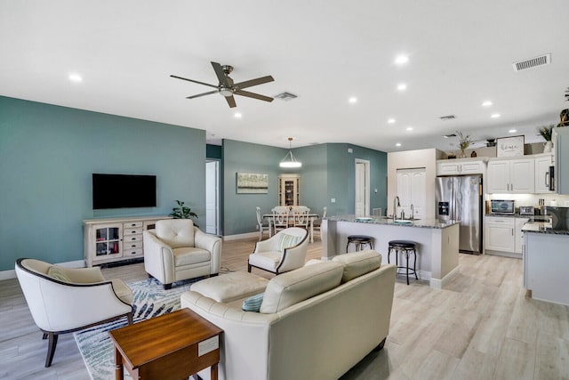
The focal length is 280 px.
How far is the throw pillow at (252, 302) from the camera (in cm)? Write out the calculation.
Opposite edges: (242, 302), (262, 302)
True size ~ 12.3 cm
Size in pixels = 262 - 242 = 20 px
Depth = focal length * true size / size in pixels = 280 * 12.3 / 20 = 172.2 cm
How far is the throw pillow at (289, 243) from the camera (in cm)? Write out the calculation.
Opposite edges: (278, 245), (302, 238)
True size ~ 38.0 cm
Size in pixels = sqrt((302 - 278)**2 + (245 - 238)**2) = 25 px
Depth = focal length * true size / size in pixels = 280 * 38.0 / 25 = 425.6 cm
